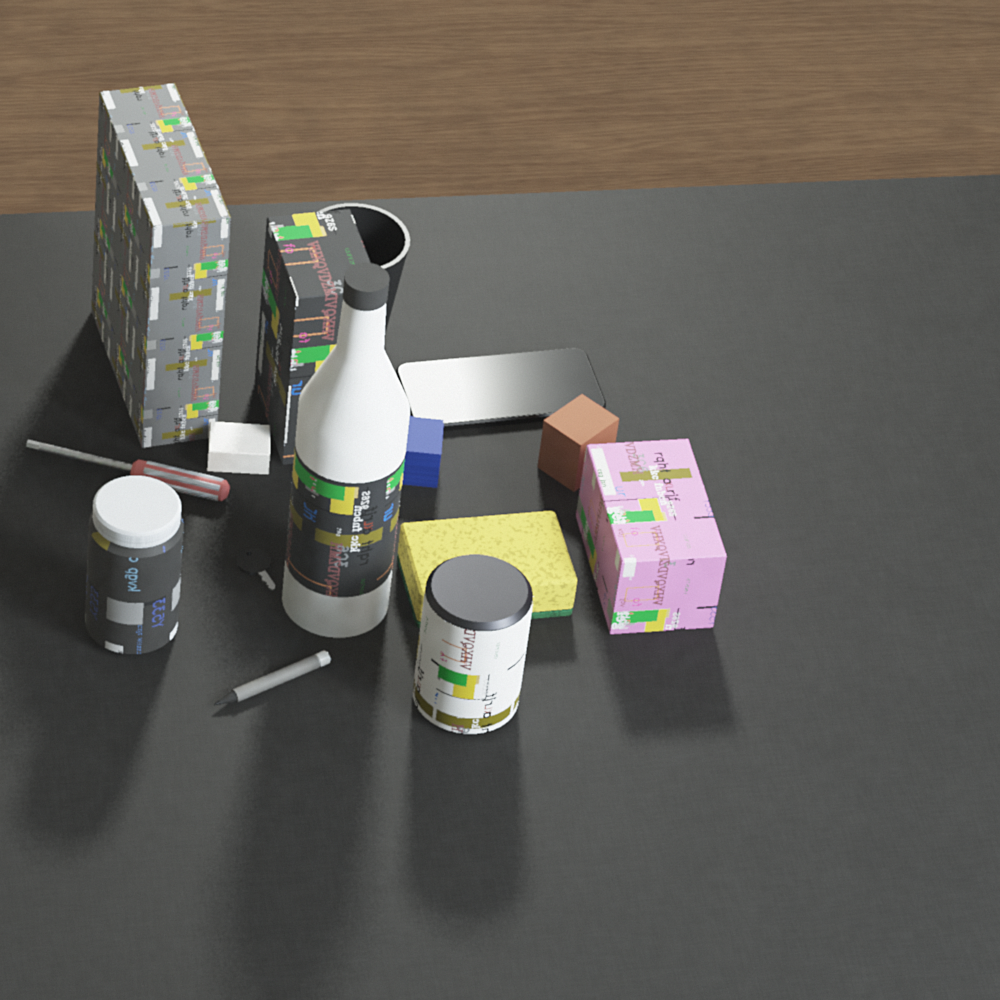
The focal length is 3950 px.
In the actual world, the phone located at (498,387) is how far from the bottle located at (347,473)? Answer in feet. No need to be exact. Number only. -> 1
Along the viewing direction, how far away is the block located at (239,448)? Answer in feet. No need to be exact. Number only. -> 9
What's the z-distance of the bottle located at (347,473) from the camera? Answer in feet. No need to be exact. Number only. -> 9
